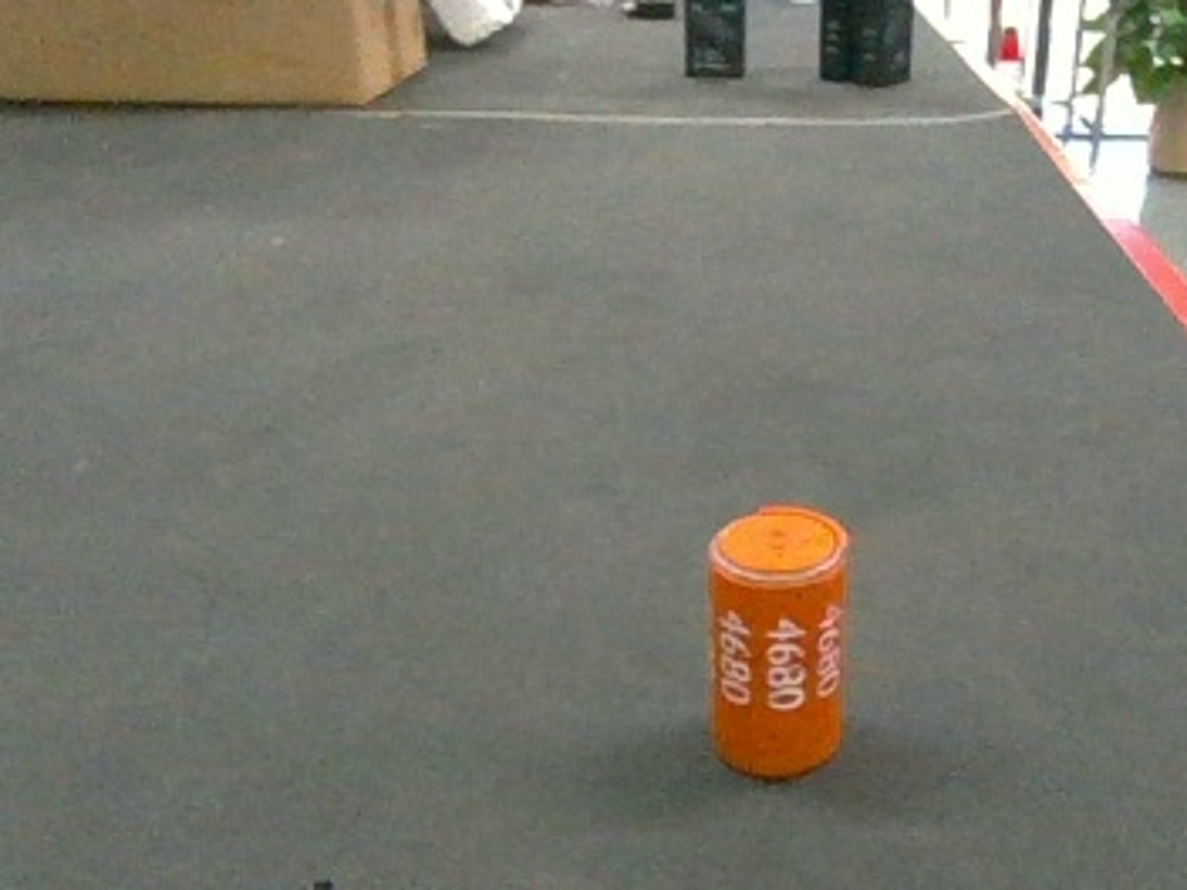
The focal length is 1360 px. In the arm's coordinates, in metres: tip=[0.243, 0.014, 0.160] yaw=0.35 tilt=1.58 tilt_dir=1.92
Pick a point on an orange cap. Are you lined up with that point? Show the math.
Orange cap: pixel (780, 642)
Where the gripper would land if lowered vertically: below the image
Error right in the image ≈ -0.014 m
Error up in the image ≈ 0.282 m
Image right, in the arm's axes = (cos(yaw), sin(yaw)) = (cos(0.35), sin(0.35)) = (0.939, 0.343)
Image up, in the arm's axes = (-sin(yaw), cos(yaw)) = (-0.343, 0.939)
Move = error right × image right + error up × image up = -0.014 × (0.939, 0.343) + 0.282 × (-0.343, 0.939) = (-0.110, 0.260) m
Target = tip + move = (0.243, 0.014) + (-0.110, 0.260) = (0.133, 0.274) m
Distance to move = √((-0.110)² + 0.260²) = 0.282 m
Lined up (within 0.02 m)? 0.282 ≥ 0.02, so no
